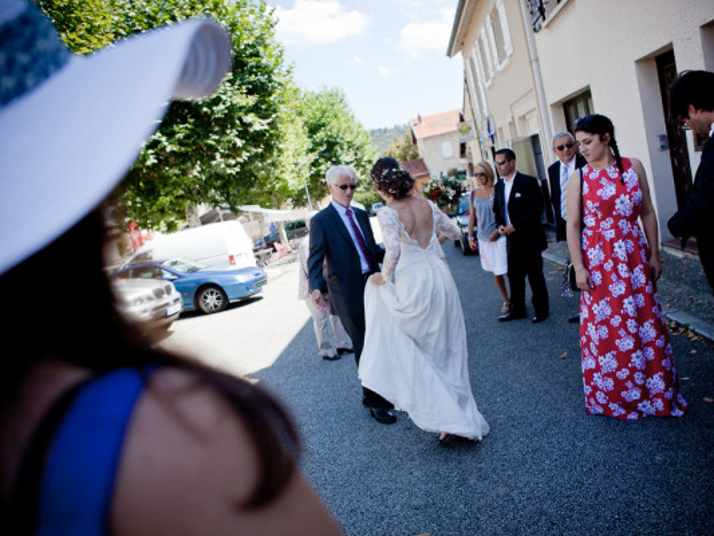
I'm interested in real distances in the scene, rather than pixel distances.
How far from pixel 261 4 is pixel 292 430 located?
21232 mm

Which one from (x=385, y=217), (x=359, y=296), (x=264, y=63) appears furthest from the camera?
(x=264, y=63)

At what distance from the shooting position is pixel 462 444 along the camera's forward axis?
12.9 feet

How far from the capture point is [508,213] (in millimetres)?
6508

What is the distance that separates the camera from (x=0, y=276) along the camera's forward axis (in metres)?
0.64

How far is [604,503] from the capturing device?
2852 millimetres

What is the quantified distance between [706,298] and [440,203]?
639 centimetres

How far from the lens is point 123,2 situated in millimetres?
16171

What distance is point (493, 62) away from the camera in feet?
54.8

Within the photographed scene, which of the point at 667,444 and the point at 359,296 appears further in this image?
the point at 359,296

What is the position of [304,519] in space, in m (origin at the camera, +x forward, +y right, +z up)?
(0.63, -0.07, -0.31)

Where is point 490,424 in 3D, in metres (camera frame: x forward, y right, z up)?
(4.11, 1.10, -1.28)

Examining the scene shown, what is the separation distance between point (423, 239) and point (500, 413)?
5.31ft

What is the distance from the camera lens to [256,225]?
53.0m

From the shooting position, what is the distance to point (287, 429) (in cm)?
76

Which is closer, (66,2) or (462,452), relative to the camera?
(462,452)

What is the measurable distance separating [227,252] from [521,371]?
13665 mm

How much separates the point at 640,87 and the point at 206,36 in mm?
8654

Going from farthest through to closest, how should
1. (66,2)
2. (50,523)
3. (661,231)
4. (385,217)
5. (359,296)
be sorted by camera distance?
(66,2)
(661,231)
(359,296)
(385,217)
(50,523)

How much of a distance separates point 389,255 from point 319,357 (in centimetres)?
371

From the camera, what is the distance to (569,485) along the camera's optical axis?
3.08m

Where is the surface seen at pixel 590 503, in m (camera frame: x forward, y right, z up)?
(2.88, 1.35, -1.36)

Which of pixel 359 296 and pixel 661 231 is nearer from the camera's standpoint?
pixel 359 296
